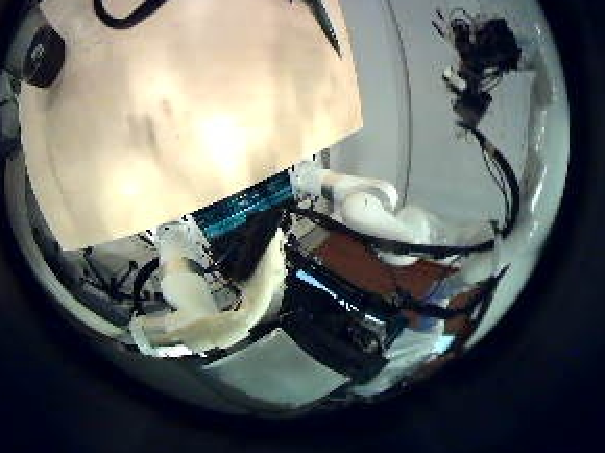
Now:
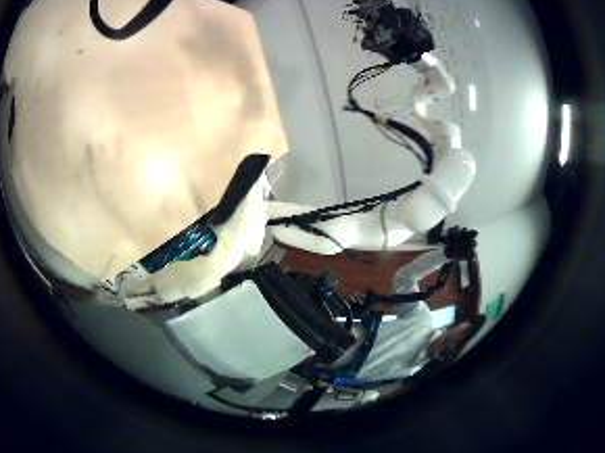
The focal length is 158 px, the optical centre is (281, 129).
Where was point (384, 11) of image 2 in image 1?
moved
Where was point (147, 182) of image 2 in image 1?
[220, 131]
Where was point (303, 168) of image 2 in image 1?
[368, 150]
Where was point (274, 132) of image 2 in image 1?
[351, 103]
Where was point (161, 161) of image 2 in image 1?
[239, 111]
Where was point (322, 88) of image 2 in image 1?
[401, 65]
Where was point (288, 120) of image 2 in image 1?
[361, 96]
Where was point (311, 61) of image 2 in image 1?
[390, 35]
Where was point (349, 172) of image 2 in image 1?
[417, 163]
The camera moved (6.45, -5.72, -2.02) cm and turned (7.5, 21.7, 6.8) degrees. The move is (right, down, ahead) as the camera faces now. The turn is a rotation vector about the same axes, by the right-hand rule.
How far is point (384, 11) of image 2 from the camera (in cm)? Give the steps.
Match in image 1: it moved, so can't triangulate
Depth by eye ≈ 22.0 cm
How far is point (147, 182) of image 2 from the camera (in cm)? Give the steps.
Match in image 1: (220, 131)
Lens distortion: too large to triangulate
Depth by eye ≈ 28.5 cm
